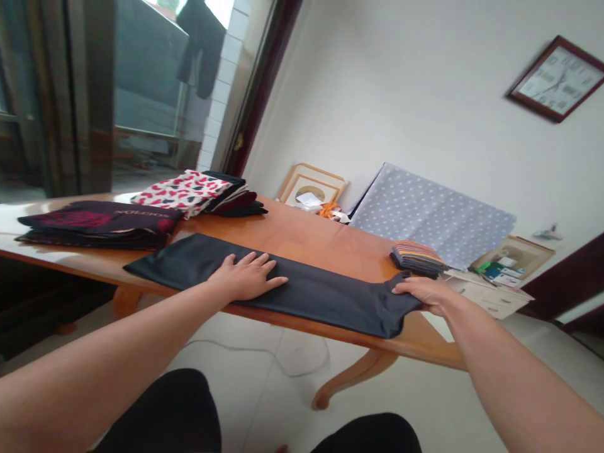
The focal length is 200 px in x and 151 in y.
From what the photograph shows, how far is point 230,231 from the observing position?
0.66 metres

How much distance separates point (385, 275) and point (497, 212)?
1.53 metres

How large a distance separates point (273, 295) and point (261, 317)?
0.182ft

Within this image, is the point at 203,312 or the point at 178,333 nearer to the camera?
the point at 178,333

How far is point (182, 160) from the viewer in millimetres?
1758

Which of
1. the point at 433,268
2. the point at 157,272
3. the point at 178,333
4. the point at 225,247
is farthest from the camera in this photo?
the point at 433,268

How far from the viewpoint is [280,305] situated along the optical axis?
0.40 meters

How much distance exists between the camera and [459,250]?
1.60 m

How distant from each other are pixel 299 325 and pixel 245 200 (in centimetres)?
57.5

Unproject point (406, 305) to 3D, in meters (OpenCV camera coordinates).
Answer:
(0.200, 0.203, 0.349)

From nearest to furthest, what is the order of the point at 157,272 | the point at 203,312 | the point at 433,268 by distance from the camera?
the point at 203,312 < the point at 157,272 < the point at 433,268

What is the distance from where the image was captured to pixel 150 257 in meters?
0.42

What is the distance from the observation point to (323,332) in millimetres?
377

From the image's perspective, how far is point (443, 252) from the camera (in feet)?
5.34

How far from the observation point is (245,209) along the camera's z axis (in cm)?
78.7

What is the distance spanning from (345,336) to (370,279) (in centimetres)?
24.0

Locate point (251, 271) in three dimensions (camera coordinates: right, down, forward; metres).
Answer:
(-0.094, 0.117, 0.410)

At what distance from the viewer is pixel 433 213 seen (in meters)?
1.48

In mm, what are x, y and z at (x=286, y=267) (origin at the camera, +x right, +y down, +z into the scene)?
(-36, 139, 521)

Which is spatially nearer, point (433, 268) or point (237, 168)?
point (433, 268)

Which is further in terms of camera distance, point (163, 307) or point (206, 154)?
point (206, 154)

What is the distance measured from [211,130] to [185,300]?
5.224 ft

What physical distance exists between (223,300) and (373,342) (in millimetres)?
312
